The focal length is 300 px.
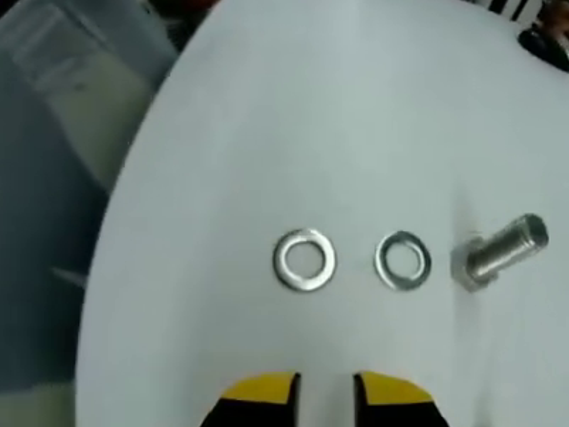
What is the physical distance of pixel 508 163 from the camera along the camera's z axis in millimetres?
190

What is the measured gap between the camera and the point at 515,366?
0.420 ft

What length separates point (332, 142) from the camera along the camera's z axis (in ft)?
0.654

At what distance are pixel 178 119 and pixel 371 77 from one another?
6.27 inches

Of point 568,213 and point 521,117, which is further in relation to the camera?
point 521,117

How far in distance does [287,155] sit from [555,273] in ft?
0.705

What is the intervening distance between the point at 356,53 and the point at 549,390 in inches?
12.49

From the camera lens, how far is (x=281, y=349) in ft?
0.479

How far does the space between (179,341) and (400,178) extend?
0.552 feet

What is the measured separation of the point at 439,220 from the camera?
17.2 cm

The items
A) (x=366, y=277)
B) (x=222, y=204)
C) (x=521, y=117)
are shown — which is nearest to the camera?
(x=366, y=277)

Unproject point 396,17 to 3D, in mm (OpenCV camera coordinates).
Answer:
(121, -232, 279)

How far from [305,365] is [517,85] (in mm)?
341

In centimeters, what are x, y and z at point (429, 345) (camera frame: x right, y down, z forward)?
(7.9, 7.2, 14.1)

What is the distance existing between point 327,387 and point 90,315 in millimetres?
153

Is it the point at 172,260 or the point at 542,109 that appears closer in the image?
the point at 172,260

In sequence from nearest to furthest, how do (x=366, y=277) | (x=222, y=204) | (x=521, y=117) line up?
(x=366, y=277) → (x=222, y=204) → (x=521, y=117)

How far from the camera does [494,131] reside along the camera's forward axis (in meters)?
0.204

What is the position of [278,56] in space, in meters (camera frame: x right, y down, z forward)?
(-0.008, -0.141, 0.244)

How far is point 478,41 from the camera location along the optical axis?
268mm

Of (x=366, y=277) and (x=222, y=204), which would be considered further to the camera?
(x=222, y=204)

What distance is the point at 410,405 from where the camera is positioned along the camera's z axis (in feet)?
0.241

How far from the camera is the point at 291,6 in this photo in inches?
11.39
